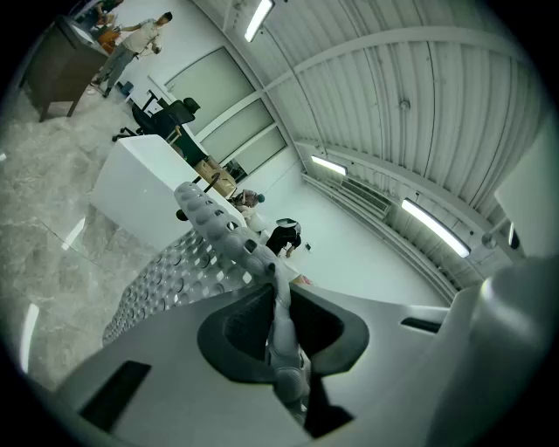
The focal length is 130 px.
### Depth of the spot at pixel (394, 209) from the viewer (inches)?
83 inches or so.

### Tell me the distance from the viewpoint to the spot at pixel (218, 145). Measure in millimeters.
Somewhere near 3058 millimeters.

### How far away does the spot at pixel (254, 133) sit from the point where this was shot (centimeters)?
I'd say 326 centimeters.

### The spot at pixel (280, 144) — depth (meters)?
Its depth is about 3.76 meters.

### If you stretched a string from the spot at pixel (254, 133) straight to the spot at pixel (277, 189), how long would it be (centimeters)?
Approximately 192 centimeters.

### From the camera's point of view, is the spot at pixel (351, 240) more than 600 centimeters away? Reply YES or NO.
NO

